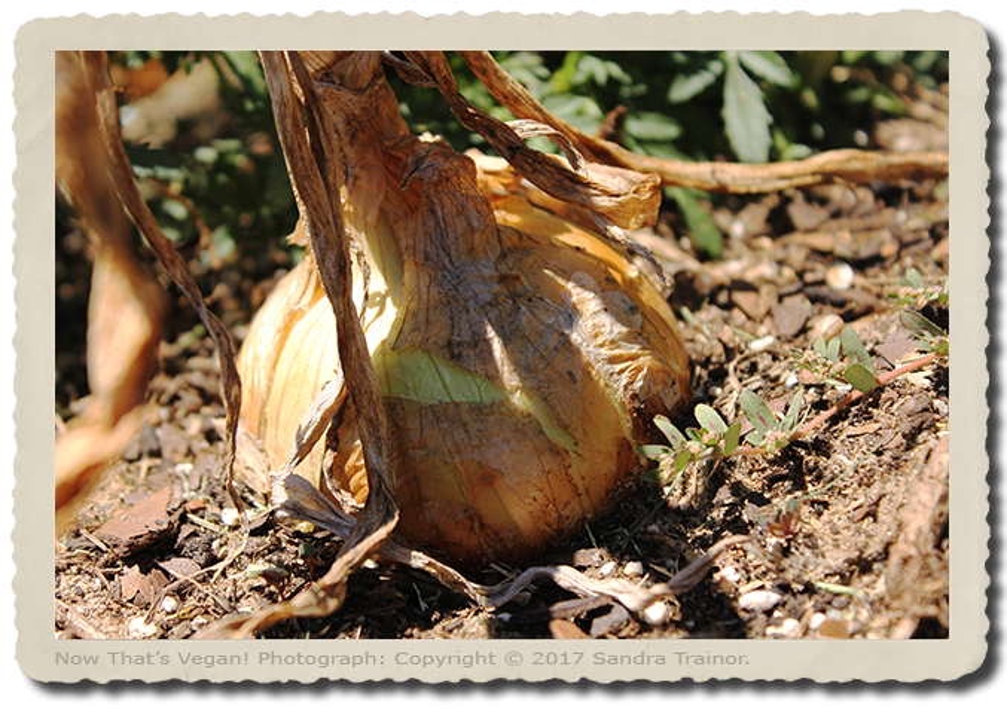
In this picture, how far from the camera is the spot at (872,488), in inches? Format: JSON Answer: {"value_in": 9.0}
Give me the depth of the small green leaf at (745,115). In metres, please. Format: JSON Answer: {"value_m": 0.318}
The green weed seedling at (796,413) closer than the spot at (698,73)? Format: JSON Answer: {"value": true}
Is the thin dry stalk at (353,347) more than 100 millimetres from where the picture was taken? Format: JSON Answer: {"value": true}
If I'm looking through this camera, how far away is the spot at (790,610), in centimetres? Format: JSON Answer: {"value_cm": 21.8}
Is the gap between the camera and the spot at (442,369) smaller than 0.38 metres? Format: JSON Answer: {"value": true}
